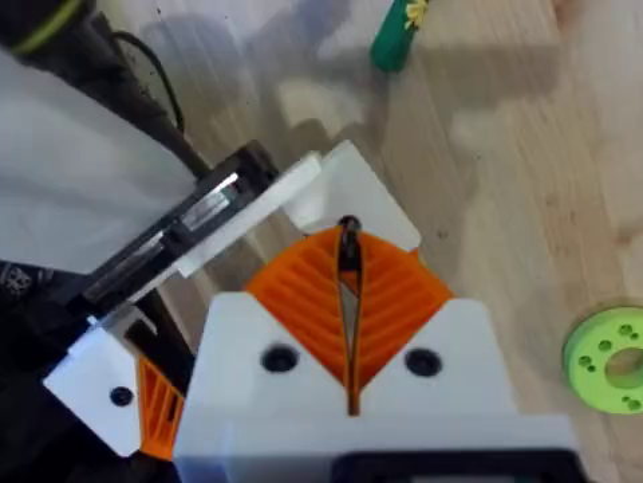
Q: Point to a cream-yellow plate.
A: I don't see the cream-yellow plate anywhere in the frame.
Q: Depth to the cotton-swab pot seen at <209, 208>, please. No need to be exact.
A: I can't see the cotton-swab pot here.
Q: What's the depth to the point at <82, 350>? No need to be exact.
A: That's 9 inches.
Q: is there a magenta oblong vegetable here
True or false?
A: false
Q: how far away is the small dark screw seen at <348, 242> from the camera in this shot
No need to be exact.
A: 6 inches from the camera.
